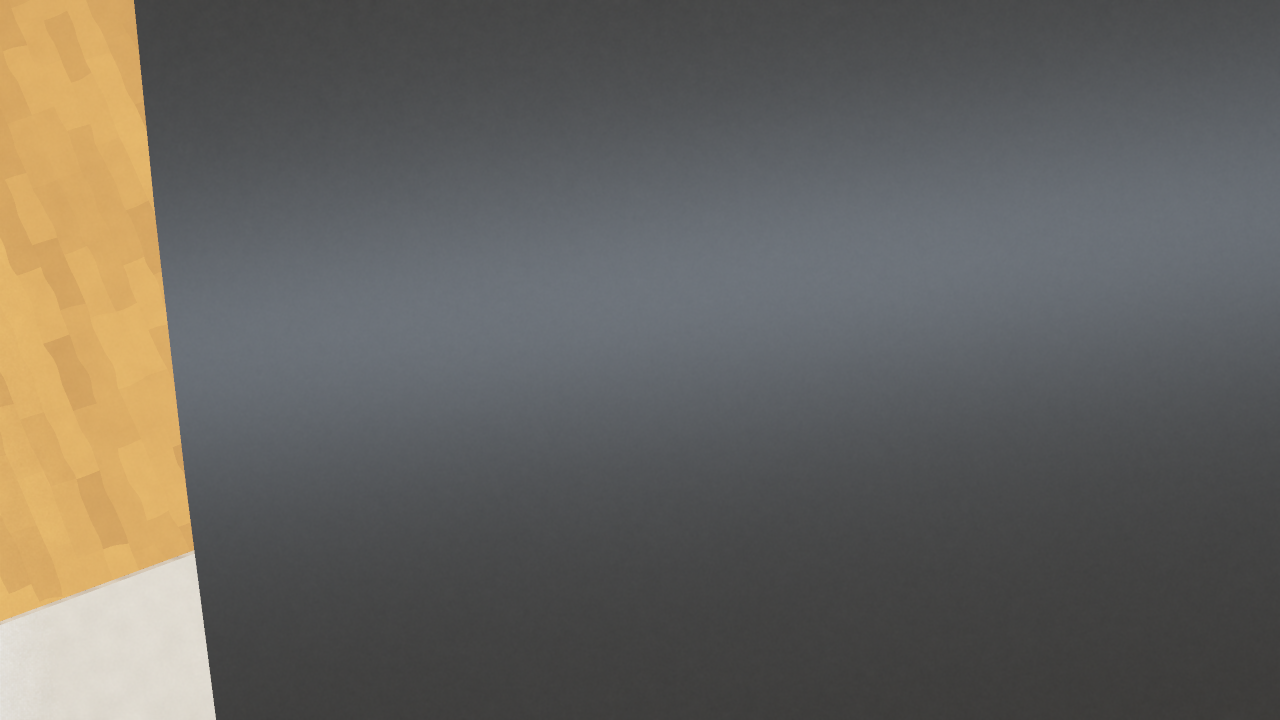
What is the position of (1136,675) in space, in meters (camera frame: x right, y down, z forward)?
(0.044, 0.028, 0.397)

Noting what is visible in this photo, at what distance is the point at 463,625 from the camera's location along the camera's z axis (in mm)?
385

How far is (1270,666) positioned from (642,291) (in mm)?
67

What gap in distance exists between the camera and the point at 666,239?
382mm

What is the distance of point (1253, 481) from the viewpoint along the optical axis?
0.389 metres

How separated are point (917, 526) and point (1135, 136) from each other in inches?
1.50

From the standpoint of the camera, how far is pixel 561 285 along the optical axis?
0.381 meters

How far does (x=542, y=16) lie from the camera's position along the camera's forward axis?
0.389 metres

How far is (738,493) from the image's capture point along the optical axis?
1.258ft

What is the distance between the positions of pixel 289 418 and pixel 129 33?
182.8 centimetres

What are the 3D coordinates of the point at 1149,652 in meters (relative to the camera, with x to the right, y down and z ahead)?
(0.045, 0.026, 0.395)

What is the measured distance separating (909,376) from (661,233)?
2.4 centimetres

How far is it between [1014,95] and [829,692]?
54 millimetres

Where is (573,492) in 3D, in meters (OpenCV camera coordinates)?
(-0.006, 0.011, 0.382)

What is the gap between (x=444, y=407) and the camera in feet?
1.246

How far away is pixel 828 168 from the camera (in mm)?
383

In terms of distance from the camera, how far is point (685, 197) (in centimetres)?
38.2
